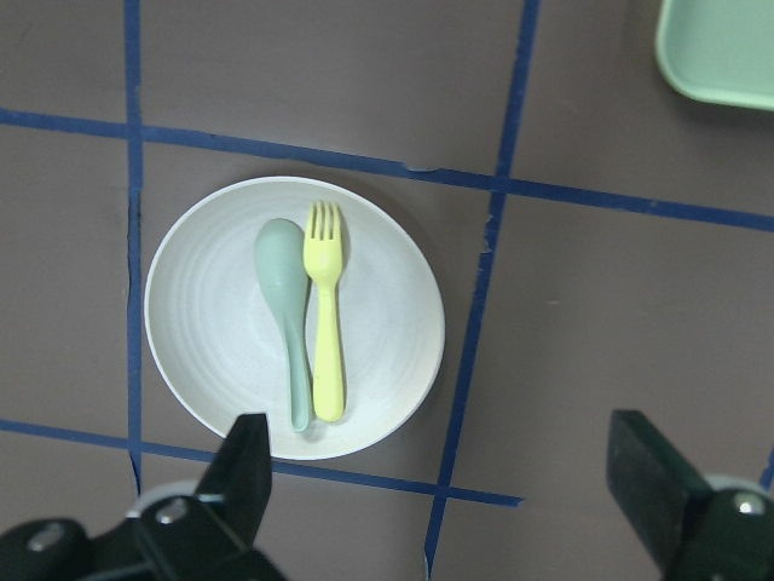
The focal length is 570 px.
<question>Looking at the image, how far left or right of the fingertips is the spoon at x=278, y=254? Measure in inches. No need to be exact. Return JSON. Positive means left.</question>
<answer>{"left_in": 4}</answer>
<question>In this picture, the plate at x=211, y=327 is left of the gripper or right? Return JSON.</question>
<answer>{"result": "left"}</answer>
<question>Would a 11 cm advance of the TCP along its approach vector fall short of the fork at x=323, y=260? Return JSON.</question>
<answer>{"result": true}</answer>
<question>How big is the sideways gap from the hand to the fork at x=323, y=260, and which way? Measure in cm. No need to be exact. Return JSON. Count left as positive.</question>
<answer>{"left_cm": 6}</answer>
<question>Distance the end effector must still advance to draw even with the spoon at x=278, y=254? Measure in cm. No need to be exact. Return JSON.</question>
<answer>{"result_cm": 21}</answer>
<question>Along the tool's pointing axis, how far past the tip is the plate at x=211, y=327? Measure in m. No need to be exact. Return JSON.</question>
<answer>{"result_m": 0.23}</answer>
